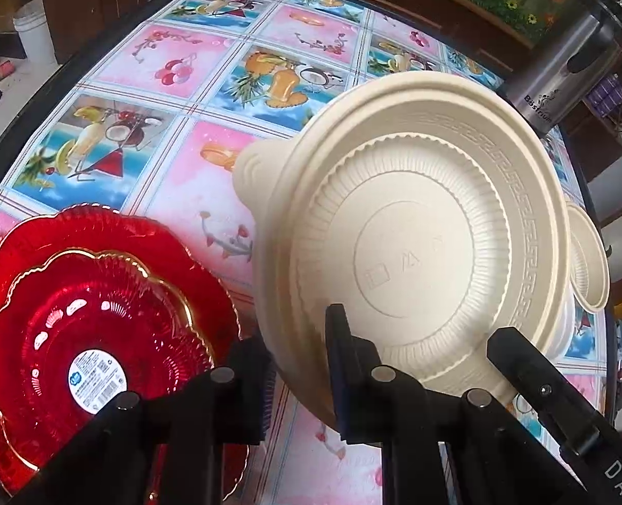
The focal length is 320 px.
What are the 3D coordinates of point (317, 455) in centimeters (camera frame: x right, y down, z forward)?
(0.6, 13.8, 18.3)

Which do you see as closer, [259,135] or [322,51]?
[259,135]

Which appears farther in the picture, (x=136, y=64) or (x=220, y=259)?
(x=136, y=64)

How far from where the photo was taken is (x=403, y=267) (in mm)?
145

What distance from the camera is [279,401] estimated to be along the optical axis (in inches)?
7.56

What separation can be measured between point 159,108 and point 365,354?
27.9 cm

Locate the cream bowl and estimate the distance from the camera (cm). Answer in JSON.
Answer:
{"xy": [419, 255], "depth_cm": 14.6}

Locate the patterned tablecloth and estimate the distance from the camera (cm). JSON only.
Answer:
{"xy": [173, 50], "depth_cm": 28.6}

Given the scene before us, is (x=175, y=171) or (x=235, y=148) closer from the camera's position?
(x=175, y=171)

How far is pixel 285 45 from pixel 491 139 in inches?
12.47

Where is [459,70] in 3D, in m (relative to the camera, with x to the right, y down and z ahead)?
(0.263, -0.312, 0.441)

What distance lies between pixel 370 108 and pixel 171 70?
0.28 metres

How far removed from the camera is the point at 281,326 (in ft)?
0.31

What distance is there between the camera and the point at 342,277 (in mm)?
137

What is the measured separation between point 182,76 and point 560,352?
473mm

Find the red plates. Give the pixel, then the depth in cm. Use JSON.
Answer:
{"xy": [86, 342], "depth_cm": 16.2}

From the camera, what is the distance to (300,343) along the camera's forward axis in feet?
0.33

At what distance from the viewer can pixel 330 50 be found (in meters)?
0.35

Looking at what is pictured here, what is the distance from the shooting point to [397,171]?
0.440 ft

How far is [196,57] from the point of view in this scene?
289 millimetres
